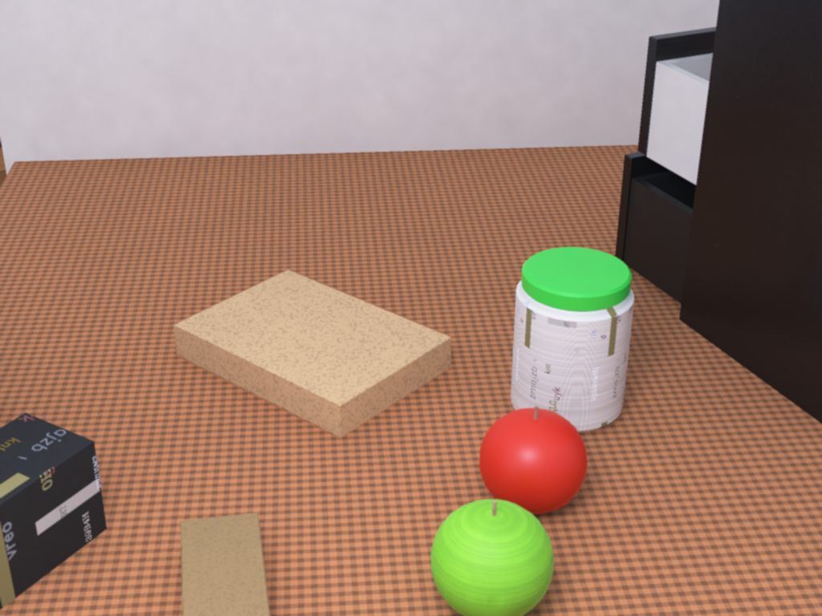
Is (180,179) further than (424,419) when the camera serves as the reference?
Yes

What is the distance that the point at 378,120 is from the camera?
4.721 ft

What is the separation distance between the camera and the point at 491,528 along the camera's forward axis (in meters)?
0.729

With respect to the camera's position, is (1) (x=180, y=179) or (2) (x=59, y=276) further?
(1) (x=180, y=179)

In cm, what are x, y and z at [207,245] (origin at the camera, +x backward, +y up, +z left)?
(-123.0, 6.4, 20.6)

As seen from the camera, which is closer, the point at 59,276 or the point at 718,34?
the point at 718,34

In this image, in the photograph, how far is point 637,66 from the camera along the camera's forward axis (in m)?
1.434

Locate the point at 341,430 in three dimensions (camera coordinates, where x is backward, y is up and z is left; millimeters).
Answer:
(-929, -93, 53)

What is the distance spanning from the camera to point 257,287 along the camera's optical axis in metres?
1.084

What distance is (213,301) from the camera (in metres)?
1.125

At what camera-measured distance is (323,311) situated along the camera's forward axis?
104.5 cm

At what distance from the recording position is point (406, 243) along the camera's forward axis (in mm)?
1235

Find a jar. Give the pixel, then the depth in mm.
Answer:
(572, 335), 891 mm

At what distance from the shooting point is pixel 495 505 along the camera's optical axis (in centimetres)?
73.4

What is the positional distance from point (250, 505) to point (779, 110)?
0.493 m

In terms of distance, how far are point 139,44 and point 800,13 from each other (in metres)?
0.770

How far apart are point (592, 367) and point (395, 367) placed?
0.159m

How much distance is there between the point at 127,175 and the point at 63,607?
71.7cm
